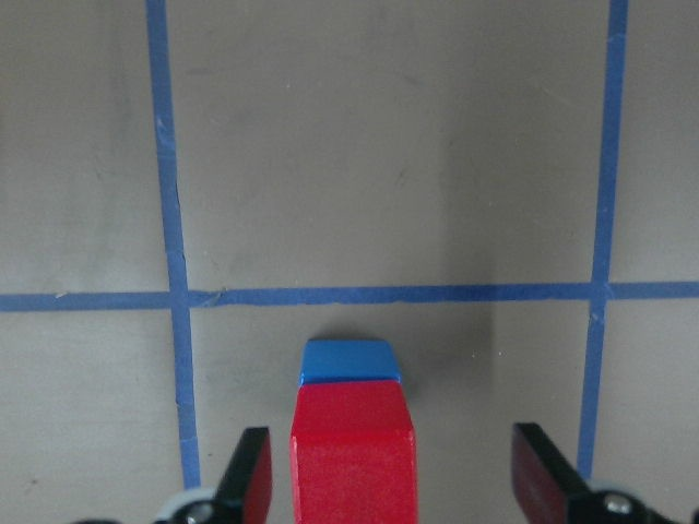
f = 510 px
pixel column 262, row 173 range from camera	27.1 centimeters
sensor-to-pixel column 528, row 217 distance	27.9 centimeters
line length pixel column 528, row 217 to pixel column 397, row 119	9.0 centimeters
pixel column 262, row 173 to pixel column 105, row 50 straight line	9.9 centimeters
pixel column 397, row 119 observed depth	26.8 centimeters
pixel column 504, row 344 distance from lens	29.2 centimeters
